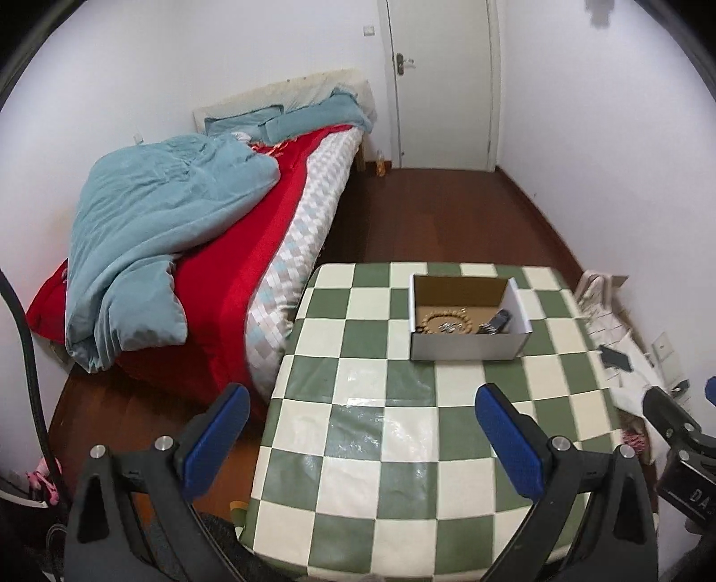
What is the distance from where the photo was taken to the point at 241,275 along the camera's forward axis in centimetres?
53.2

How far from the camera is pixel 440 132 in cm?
192.5

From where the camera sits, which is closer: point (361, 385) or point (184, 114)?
point (361, 385)

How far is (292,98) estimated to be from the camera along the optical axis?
1.71m

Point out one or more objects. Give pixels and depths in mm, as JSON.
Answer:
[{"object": "bed", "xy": [178, 233], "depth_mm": 545}]

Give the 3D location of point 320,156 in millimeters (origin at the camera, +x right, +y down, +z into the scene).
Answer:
(-188, -688, 1133)

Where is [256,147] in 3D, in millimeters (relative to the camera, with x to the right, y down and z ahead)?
(-712, -1067, 1552)

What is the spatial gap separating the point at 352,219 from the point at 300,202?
865 millimetres

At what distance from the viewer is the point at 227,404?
0.300ft

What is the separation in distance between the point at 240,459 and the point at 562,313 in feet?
3.29

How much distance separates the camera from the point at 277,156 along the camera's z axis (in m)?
1.26

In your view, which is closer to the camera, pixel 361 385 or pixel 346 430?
pixel 346 430

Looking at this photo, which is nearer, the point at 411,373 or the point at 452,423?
the point at 452,423

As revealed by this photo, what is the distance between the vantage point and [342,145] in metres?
1.30

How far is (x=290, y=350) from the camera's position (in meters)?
0.46

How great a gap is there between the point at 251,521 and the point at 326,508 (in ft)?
0.36

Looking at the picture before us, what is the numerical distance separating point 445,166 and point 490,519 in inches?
98.75

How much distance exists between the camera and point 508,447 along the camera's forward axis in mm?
77
